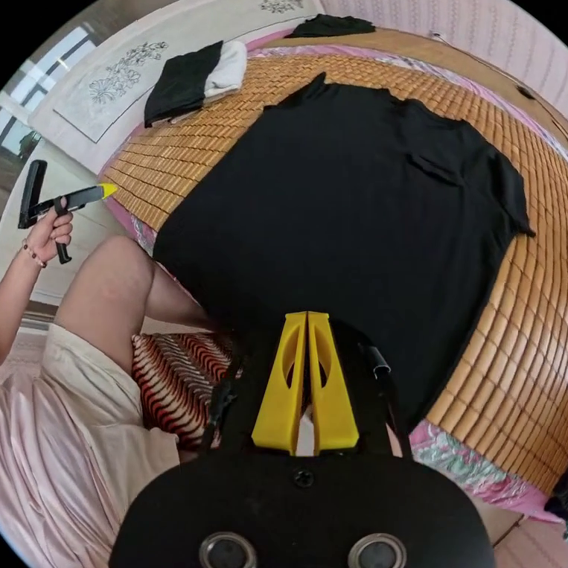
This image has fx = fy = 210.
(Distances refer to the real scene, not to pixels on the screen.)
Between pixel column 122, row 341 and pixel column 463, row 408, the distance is 54 centimeters.
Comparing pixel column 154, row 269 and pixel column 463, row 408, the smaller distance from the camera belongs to pixel column 463, row 408.
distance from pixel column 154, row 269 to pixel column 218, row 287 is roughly 30 centimeters
